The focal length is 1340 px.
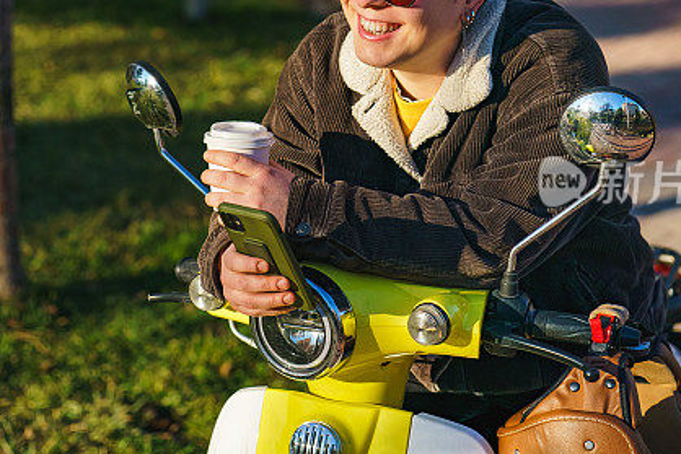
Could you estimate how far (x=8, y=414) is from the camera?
396 centimetres

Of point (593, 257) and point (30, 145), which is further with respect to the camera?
point (30, 145)

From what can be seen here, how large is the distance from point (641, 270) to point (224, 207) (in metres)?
0.90

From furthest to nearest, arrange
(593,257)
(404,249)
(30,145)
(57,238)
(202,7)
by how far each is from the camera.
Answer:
(202,7)
(30,145)
(57,238)
(593,257)
(404,249)

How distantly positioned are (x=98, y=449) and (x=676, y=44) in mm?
5461

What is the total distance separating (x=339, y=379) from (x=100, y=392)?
7.06ft

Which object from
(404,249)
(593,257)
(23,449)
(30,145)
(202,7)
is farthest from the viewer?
(202,7)

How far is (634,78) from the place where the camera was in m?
7.54

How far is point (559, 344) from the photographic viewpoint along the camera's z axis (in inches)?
89.2

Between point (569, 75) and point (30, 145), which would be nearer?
point (569, 75)

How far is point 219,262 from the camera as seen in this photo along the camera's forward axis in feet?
6.82

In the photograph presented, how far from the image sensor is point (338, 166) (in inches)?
91.5

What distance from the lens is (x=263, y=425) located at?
2.06 m

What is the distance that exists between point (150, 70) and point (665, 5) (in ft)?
24.9

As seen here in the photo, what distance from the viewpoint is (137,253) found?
507 cm

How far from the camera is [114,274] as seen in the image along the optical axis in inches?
192

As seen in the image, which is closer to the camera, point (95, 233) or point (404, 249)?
point (404, 249)

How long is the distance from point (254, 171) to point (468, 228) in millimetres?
345

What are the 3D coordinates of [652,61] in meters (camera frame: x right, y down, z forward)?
(1.80, -0.96, 7.88)

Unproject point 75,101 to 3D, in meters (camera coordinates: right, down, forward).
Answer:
(-1.36, -0.65, 6.83)

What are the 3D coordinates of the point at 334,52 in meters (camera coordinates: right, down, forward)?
(-0.01, -0.31, 2.37)

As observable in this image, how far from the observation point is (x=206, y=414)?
13.1ft

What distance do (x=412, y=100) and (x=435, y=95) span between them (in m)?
0.07
